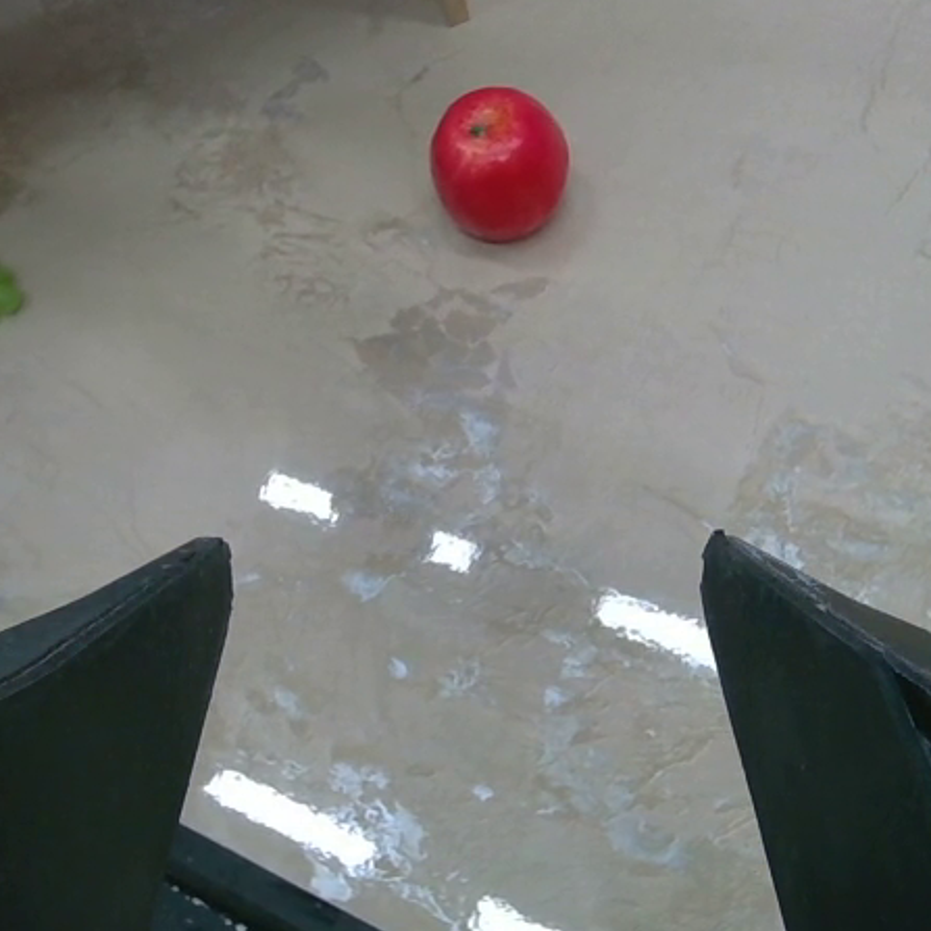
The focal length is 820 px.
Query: Estimate the left/right move needed to align the gripper with the red apple. Tell me briefly.
Result: Relative to the jaws, the side-to-side position of the red apple is 1.5 centimeters right.
Query: What forward advance puts the fingertips level with the red apple? Tell me briefly.
Result: The approach depth from the fingertips to the red apple is about 31.6 centimeters.
